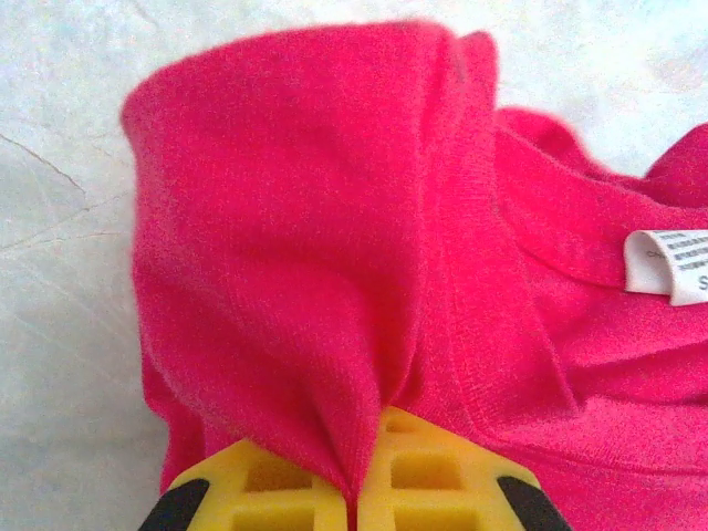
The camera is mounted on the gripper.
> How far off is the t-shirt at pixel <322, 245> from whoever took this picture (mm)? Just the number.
67
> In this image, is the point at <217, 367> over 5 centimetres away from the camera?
yep
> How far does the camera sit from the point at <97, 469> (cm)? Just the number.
11
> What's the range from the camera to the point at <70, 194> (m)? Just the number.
0.11
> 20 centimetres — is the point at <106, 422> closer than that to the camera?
yep
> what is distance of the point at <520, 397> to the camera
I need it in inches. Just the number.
4
